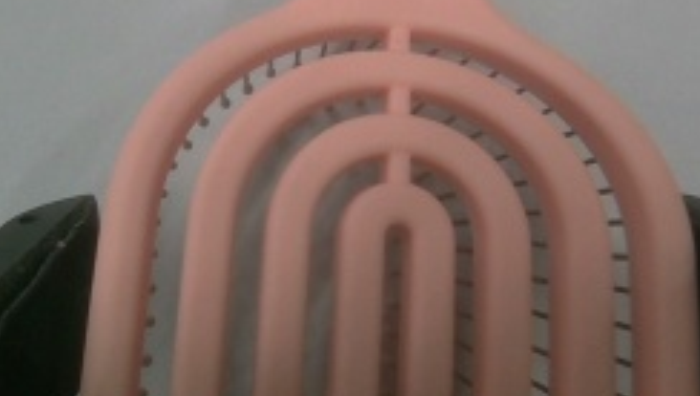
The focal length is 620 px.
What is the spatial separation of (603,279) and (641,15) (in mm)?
73

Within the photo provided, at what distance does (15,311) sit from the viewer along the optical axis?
0.218 ft

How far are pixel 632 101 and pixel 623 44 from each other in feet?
0.037

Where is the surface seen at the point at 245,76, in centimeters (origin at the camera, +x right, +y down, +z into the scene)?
(-1.4, -1.6, 8.1)

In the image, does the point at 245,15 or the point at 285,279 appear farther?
the point at 245,15

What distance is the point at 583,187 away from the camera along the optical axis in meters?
0.075

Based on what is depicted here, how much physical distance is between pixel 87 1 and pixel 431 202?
84mm

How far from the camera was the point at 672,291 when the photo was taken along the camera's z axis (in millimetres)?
76

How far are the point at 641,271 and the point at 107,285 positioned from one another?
2.50 inches

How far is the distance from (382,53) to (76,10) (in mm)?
73

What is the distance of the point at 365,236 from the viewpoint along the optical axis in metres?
0.072

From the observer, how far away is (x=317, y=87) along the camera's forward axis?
0.247ft

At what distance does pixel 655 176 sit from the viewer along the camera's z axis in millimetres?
79

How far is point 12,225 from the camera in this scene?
0.077 metres

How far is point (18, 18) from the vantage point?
0.382 ft

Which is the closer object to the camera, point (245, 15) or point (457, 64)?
point (457, 64)

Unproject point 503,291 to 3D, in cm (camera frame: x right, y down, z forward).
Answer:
(1.7, 1.0, 7.1)

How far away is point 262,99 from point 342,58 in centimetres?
1.1

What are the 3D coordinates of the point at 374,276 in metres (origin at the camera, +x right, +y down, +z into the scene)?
(0.003, 0.009, 0.071)

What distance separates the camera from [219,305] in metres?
0.070

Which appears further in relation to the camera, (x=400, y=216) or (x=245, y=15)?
(x=245, y=15)
